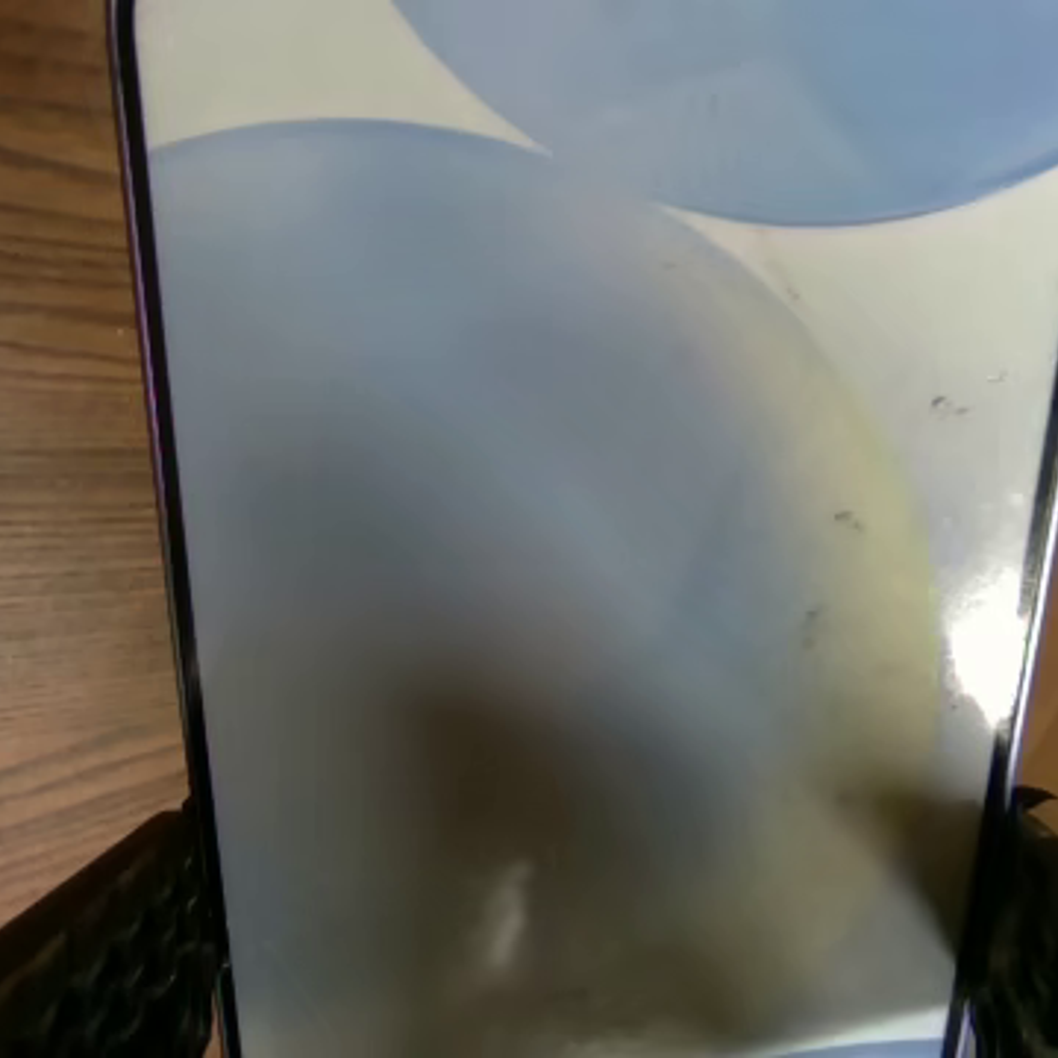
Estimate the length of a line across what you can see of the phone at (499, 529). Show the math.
Real span ≈ 7.2 cm
Edges: (163, 529), (1053, 529)
Apparent span = 1053 − 163 = 890 px
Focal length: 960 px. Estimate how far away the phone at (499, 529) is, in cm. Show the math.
Distance = focal length × real span ÷ apparent span = 960 × 7.2 ÷ 890 = 7.8 cm
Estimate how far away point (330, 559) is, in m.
0.08
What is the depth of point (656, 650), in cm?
8.0
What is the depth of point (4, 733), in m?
0.26
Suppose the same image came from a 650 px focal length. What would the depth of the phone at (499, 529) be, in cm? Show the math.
Distance = focal length × real span ÷ apparent span = 650 × 7.2 ÷ 890 = 5.3 cm
